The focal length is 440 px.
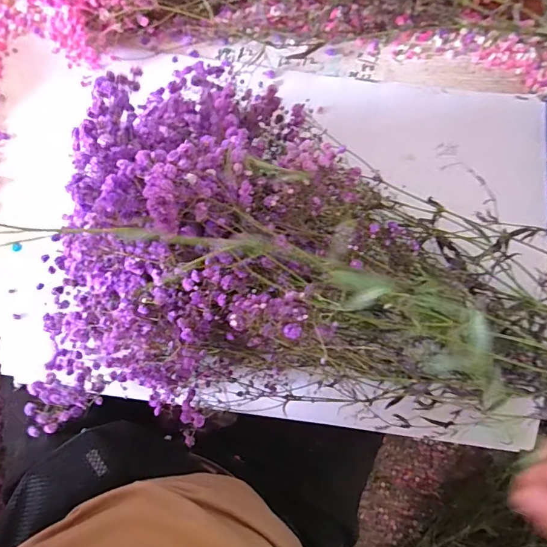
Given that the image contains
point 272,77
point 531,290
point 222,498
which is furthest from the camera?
point 272,77

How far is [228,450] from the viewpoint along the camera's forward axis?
0.538m

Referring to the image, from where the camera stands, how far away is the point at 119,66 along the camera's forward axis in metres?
0.577

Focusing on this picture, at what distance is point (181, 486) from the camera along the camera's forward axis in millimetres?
366

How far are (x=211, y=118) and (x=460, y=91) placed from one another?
0.399m

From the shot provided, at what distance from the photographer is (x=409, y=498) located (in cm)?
105.2

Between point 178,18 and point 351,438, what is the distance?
0.606 meters

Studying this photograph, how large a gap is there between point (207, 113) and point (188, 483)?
13.21 inches

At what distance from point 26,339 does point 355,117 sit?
49.7 centimetres

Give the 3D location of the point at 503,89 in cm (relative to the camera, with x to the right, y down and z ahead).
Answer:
(30.8, -24.9, 64.5)

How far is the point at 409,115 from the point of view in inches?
24.10

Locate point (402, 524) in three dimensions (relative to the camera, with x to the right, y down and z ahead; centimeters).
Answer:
(29.7, 59.6, 102.7)

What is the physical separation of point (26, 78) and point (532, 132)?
2.220ft

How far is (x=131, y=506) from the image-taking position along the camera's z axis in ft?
1.116

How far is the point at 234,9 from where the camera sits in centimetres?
61.5

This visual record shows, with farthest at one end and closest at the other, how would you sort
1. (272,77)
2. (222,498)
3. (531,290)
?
(272,77) → (531,290) → (222,498)

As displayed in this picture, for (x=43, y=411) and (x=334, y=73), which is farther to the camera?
(x=334, y=73)

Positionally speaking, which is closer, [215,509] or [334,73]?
[215,509]

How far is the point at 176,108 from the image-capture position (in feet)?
1.254

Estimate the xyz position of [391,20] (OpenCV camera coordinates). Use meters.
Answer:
(0.158, -0.347, 0.644)

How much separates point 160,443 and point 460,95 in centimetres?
59.7

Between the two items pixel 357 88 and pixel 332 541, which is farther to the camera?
pixel 357 88

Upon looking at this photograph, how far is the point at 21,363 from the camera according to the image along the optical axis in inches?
18.64
